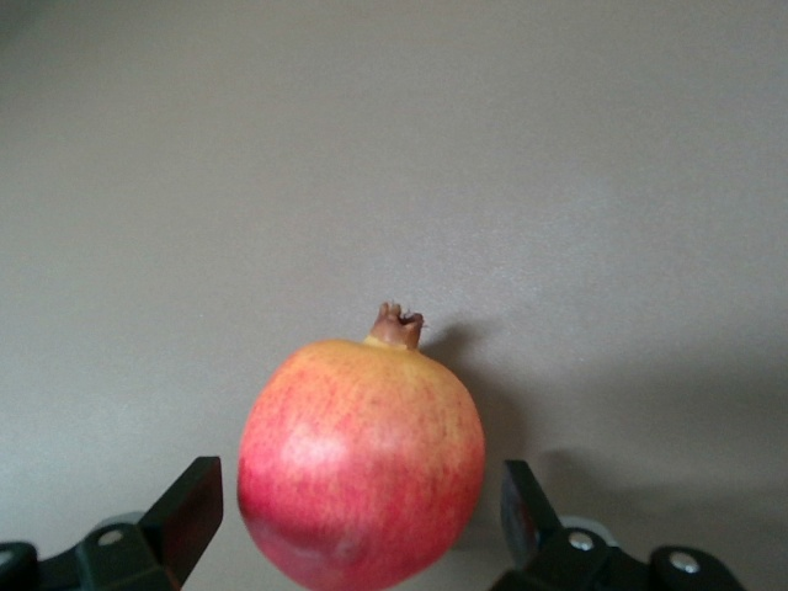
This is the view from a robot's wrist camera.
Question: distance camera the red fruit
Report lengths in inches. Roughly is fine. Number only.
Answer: 5

